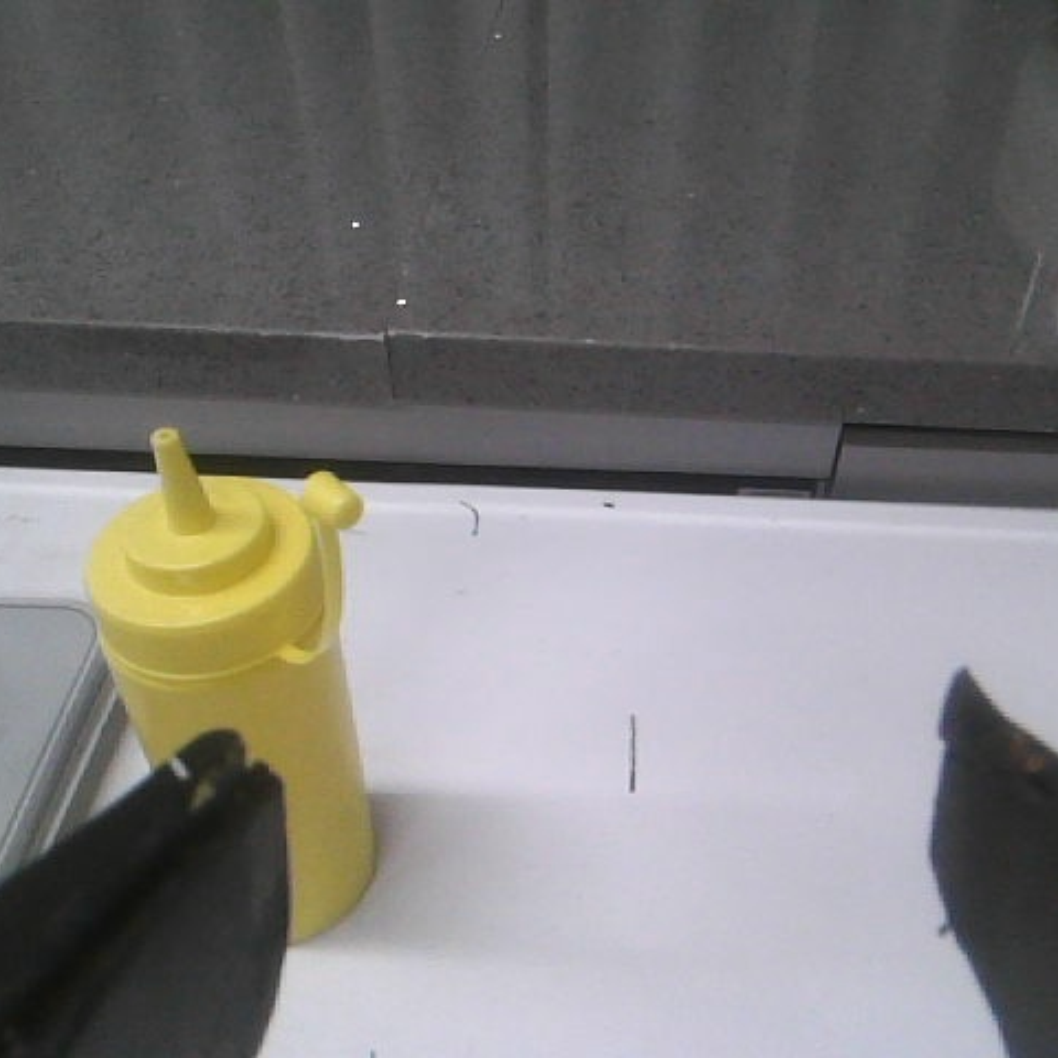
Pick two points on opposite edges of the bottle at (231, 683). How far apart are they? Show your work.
Actual size: about 6.1 cm
Opposite edges: (117, 688), (344, 679)
Size in pixels = sqrt((344 - 117)^2 + (688 - 679)^2) = 227 px
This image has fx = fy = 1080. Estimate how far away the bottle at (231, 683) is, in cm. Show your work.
Depth = focal length * actual size / size in pixels = 1080 * 6.1 / 227 = 29.0 cm
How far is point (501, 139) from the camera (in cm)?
67.5
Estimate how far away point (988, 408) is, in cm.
51.4
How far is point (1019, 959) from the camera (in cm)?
9.5
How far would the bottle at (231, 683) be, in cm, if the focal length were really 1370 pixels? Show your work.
Depth = focal length * actual size / size in pixels = 1370 * 6.1 / 227 = 36.8 cm
